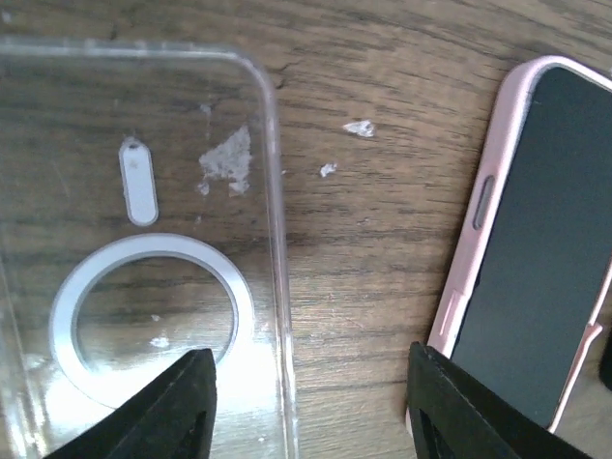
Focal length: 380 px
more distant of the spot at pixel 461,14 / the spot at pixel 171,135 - The spot at pixel 461,14.
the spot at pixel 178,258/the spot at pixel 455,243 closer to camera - The spot at pixel 178,258.
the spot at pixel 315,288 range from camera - 5 inches.
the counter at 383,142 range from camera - 5 inches.
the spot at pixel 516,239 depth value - 5 inches.
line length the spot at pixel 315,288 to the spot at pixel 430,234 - 2 inches.
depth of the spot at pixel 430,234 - 5 inches.
